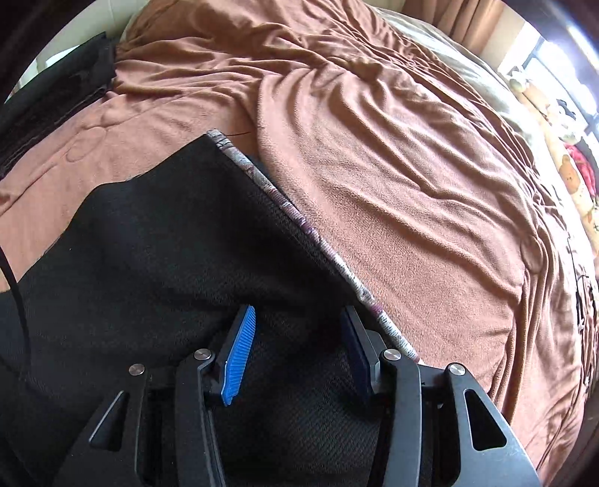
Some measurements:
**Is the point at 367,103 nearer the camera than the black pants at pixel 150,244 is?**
no

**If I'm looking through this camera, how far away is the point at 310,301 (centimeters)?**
12.5 cm

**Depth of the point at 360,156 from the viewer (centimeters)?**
18.9 cm

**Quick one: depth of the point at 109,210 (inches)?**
5.0 in

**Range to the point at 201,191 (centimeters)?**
13.8 cm

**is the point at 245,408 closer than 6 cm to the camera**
no

